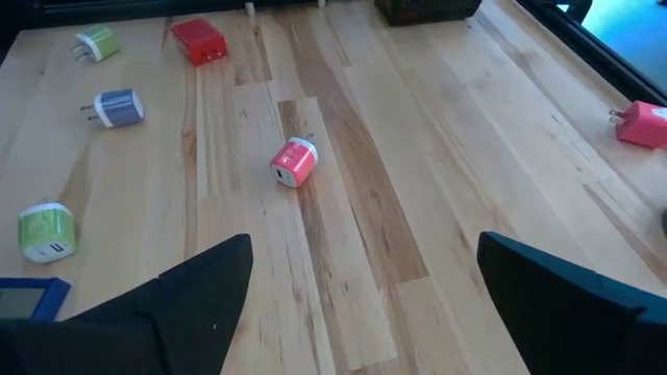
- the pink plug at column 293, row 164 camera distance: 29.3 cm.
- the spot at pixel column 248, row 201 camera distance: 30.2 cm.
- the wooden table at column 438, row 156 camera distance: 33.8 cm.
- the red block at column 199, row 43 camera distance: 39.9 cm.
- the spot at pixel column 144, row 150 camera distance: 33.4 cm.
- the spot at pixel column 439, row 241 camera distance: 28.3 cm.
